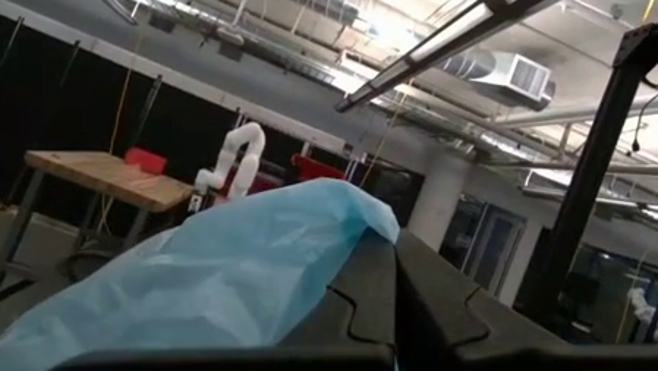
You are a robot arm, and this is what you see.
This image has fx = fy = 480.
1. What's the camera depth reading for point x=38, y=97 in centimeters?
431 cm
2. What's farther from the viewpoint: point x=74, y=179 or point x=497, y=310?
point x=74, y=179
3. Looking at this photo, what's the depth of point x=390, y=340 in centimeters?
6 cm
4. What is the distance between the camera and point x=115, y=21 in centimeters?
482 cm
5. What's the z-distance of point x=403, y=35 from the camera in centimeters?
390 cm
